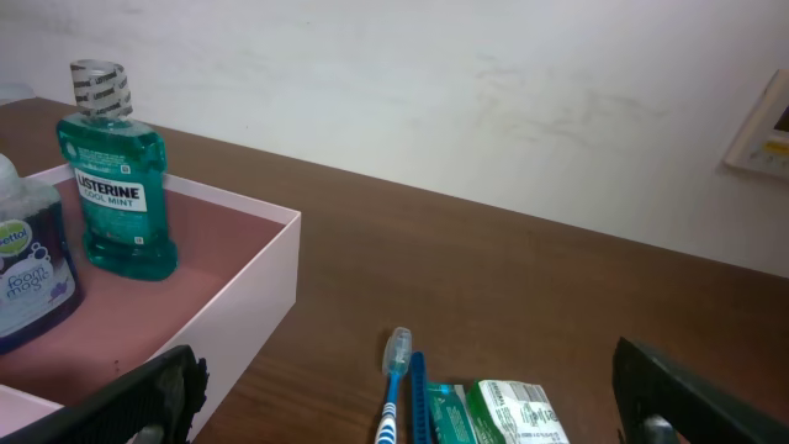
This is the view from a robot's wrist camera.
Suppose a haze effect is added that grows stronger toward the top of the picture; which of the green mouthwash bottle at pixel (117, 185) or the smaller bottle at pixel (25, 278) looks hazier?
the green mouthwash bottle
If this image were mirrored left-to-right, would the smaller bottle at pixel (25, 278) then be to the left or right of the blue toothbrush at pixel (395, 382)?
right
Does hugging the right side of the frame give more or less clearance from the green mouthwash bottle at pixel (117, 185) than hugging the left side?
more
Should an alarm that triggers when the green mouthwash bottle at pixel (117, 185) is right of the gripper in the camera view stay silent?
yes
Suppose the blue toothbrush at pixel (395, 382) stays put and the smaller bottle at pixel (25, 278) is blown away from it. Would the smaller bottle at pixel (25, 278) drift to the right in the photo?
no
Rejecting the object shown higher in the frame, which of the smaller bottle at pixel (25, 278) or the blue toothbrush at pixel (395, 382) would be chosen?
the blue toothbrush
